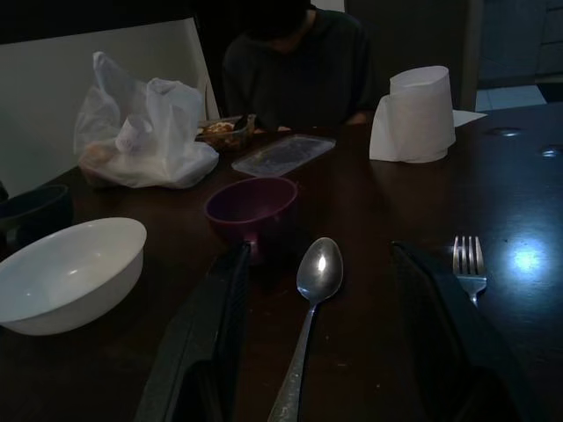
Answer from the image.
Locate a fork and estimate the distance from the camera (cm).
<468, 265>, 30.4 centimetres
Does this frame include the spoon?
yep
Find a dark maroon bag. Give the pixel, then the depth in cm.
I can't see the dark maroon bag here.
